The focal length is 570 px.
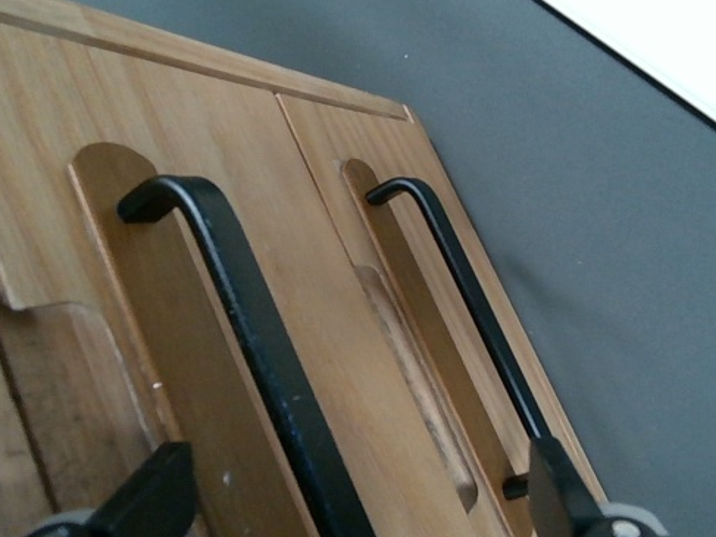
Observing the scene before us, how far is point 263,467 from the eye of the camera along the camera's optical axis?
0.171 metres

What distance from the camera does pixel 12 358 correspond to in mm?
140

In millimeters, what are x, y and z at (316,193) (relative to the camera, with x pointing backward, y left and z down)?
(-271, 19, -36)

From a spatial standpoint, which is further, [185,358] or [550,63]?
[550,63]

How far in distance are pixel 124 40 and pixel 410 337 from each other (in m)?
0.176

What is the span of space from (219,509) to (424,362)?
0.140 m

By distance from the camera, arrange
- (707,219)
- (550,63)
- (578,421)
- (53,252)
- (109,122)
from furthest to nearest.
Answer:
(578,421)
(550,63)
(707,219)
(109,122)
(53,252)

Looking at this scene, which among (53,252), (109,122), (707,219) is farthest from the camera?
(707,219)

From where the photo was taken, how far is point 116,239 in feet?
0.556

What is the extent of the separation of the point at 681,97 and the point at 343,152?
0.207 metres

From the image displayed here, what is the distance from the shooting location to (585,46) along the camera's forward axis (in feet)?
1.146

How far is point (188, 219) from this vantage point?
0.529 feet

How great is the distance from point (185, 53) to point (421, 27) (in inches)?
8.66

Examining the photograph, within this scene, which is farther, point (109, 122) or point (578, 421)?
point (578, 421)

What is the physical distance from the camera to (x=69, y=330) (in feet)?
0.498

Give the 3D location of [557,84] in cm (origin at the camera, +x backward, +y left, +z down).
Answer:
(-36.2, -13.2, -12.1)

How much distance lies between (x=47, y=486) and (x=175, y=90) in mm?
151

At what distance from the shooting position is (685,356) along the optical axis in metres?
0.345

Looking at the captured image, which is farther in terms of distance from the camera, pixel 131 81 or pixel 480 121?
pixel 480 121

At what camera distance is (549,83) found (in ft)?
1.197

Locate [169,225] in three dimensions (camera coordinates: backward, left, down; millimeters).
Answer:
(-185, 60, -14)

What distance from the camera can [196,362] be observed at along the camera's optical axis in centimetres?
17.0

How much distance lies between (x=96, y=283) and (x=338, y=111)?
7.80 inches
